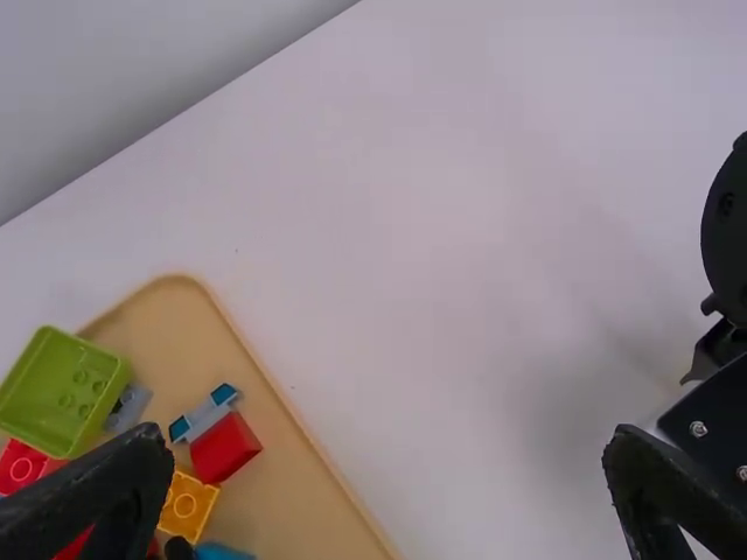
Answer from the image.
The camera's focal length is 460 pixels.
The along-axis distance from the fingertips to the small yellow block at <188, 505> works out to 4 inches.
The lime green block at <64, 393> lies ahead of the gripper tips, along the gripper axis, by 6 inches.
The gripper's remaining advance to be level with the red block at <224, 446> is 5 inches.
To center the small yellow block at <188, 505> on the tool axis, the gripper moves 5 inches left and 6 inches down.
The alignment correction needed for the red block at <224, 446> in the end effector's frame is 4 inches left and 5 inches down.
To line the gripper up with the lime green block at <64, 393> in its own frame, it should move 8 inches left and 5 inches down.
